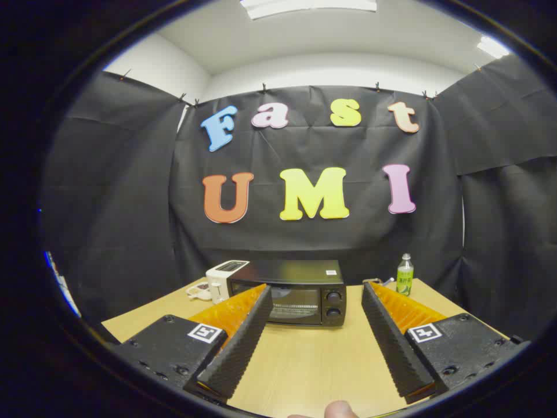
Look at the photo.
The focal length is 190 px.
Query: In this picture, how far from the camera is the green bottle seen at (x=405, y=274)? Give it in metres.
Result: 0.508 metres
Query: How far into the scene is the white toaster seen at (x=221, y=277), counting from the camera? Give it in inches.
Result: 23.3 inches
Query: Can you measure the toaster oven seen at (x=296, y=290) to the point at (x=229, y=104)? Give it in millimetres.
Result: 1413 millimetres
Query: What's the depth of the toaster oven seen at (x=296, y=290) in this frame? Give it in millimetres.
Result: 448 millimetres
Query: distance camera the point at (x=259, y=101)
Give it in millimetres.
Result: 1141 millimetres
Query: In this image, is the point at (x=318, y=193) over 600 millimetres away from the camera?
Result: yes
